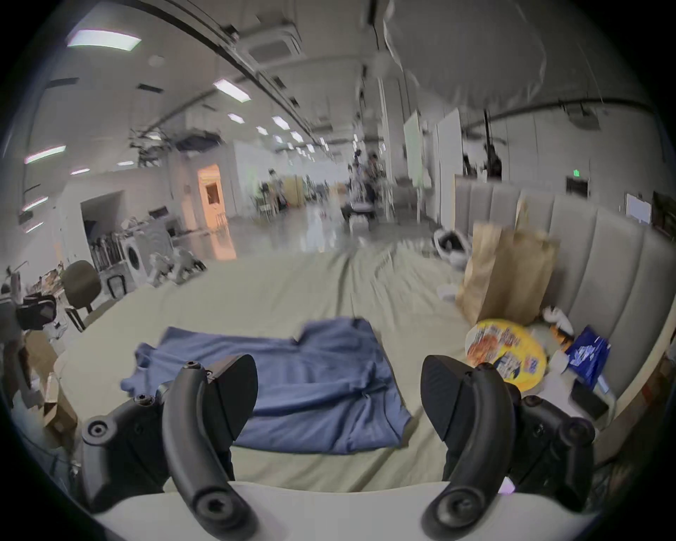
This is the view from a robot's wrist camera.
Operator: What distance is the point at (488,346) from the camera at? (in m) Number only.
Robot: 0.31
Operator: Tell me the distance from the viewpoint to the point at (295,150). (in m) Number only.
Robot: 6.60
Operator: Range to the point at (376,302)? (in m) Number only.
Robot: 0.59
Operator: What's the depth of the point at (398,205) in this frame? (in m) Number only.
Robot: 5.35
